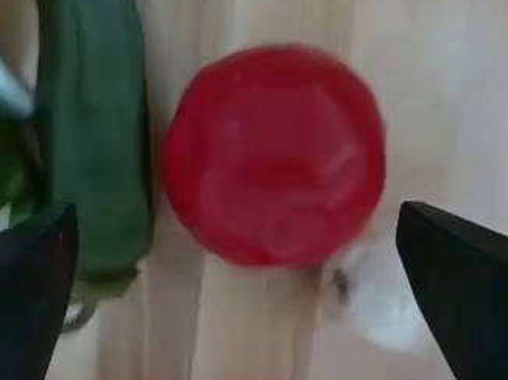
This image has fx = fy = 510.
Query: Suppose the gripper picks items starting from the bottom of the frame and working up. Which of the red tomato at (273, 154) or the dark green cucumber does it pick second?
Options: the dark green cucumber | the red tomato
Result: the dark green cucumber
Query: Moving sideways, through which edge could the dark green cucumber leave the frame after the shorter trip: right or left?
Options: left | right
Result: left
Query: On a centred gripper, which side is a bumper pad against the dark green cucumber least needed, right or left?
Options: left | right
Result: right
